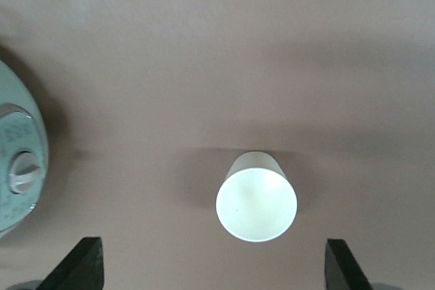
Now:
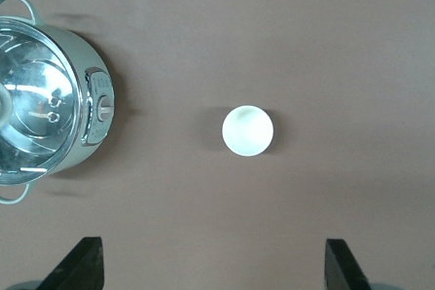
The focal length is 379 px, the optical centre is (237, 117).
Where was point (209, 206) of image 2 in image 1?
[200, 282]
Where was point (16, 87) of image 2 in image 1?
out of view
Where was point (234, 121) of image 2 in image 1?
[235, 189]
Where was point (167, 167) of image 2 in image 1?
[138, 232]
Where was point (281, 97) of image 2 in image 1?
[306, 134]
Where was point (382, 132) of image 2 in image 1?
out of view
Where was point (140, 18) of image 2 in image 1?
[80, 10]
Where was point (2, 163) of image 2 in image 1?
out of view
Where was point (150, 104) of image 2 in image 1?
[106, 144]
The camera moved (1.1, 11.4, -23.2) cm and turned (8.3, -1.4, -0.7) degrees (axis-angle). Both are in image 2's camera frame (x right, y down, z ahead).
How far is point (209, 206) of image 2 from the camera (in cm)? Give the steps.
Same point in image 1: (200, 282)
Lens distortion: small
Corrected for the turn = (200, 282) rotated by (-8.3, 1.4, 0.7) degrees = (204, 351)
Disparity in y = 351 - 206 = 145 px
Pixels from centre = 351 - 117 = 234 px
Depth = (focal length * move down - pixels from centre * move ahead) / disparity = (379 * 11.4 - 234 * (-23.2)) / 145 = (4320.6 - (-5428.8)) / 145 = 9749.4 / 145 = 67.2 cm
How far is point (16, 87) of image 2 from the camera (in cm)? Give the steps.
Same point in image 1: out of view, so can't triangulate
Estimated depth: about 56.5 cm
